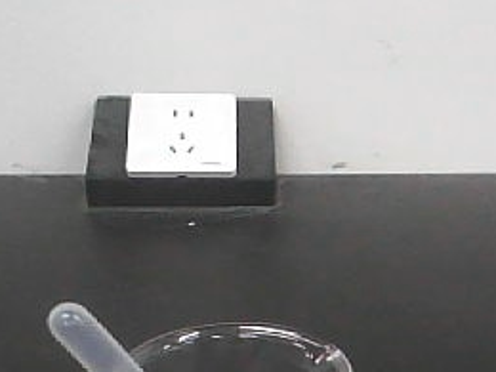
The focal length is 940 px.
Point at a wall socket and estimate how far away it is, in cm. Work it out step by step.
Position in the image: (182, 134)
Edges: (128, 135), (235, 135)
Size in the image = 235 - 128 = 107 px
True size ≈ 8.5 cm
Depth = focal length · true size / size in the image = 940 · 8.5 / 107 = 74.7 cm
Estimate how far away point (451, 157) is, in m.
0.86
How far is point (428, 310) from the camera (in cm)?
58.3
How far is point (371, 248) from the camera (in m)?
0.68
